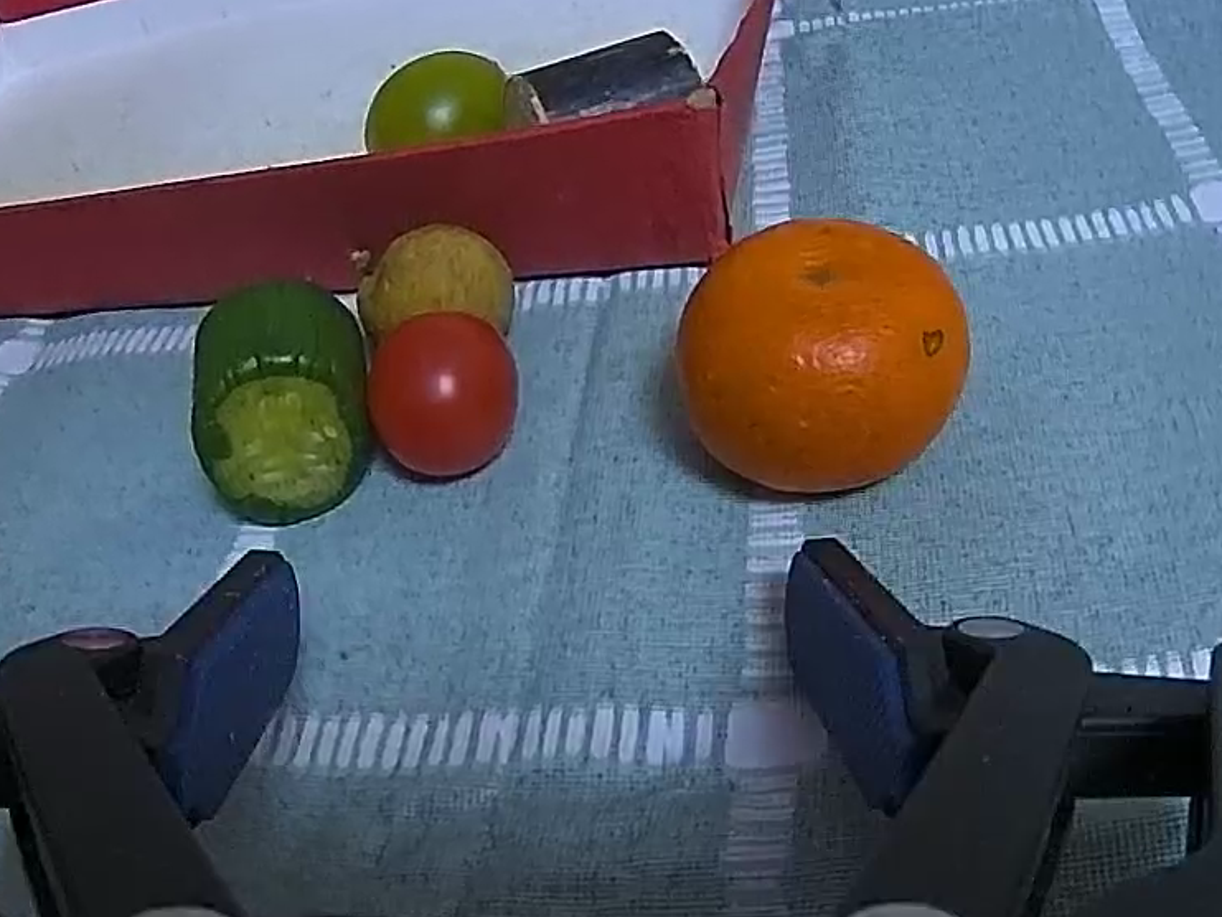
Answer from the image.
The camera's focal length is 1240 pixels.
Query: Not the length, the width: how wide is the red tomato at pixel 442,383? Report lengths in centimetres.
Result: 2.4 centimetres or so.
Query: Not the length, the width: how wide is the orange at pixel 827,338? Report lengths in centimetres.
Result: 4.2 centimetres or so.
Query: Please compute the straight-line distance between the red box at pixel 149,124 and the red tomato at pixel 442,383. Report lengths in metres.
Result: approx 0.209 metres
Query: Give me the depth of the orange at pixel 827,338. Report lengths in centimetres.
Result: The depth is 16.7 centimetres.
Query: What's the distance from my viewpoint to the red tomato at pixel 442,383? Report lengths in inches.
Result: I'd say 7.7 inches.
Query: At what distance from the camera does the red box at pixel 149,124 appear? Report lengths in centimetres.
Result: The red box at pixel 149,124 sits about 36.4 centimetres away.
